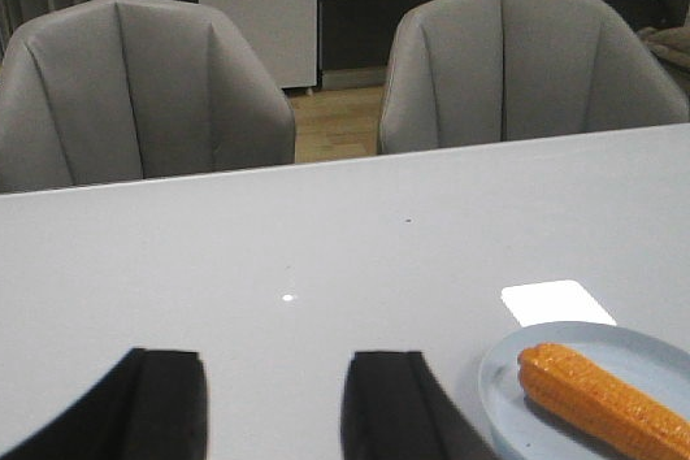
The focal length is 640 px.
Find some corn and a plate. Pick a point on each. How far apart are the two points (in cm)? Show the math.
Corn: pixel (564, 381), depth ≈ 44.9 cm
Plate: pixel (541, 446), depth ≈ 44.9 cm
Difference across the image ≈ 4.8 cm
Depth difference = 44.9 − 44.9 = 0.0 cm
Straight-line distance = √(difference across the image² + depth difference²) = √(4.8² + 0.0²) = 4.8 cm
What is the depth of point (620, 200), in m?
0.745
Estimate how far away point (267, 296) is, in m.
0.614
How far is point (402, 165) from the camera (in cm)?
84.6
